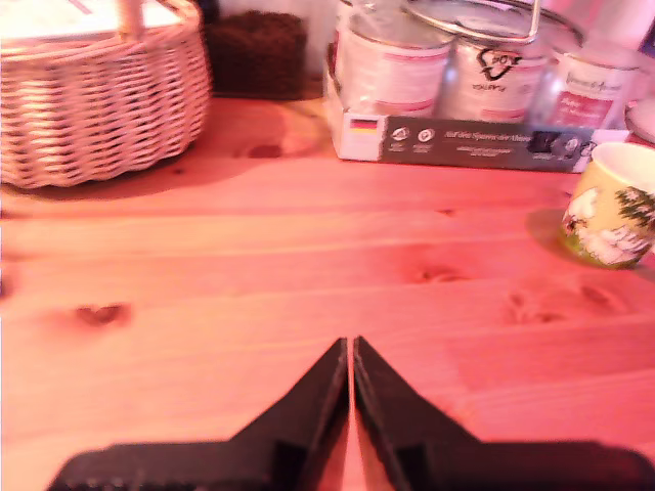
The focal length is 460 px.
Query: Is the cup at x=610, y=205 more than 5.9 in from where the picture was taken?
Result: Yep
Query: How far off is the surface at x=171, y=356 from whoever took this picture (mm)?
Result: 279 mm
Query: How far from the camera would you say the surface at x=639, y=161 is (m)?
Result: 0.402 m
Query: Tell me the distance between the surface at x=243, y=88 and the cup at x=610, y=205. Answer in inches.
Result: 16.4 in
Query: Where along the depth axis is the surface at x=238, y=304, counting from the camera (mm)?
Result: 317 mm
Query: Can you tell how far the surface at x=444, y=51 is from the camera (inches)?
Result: 17.0 in
